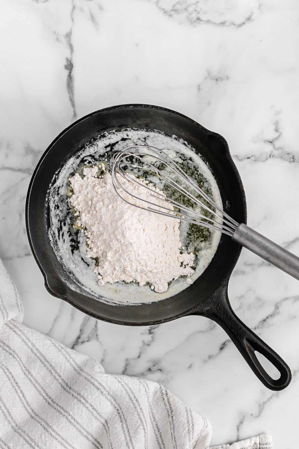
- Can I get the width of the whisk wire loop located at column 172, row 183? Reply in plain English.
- About 0.061 m across.
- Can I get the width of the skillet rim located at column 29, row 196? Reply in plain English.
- About 0.257 m across.
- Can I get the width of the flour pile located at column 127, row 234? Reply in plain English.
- About 0.125 m across.
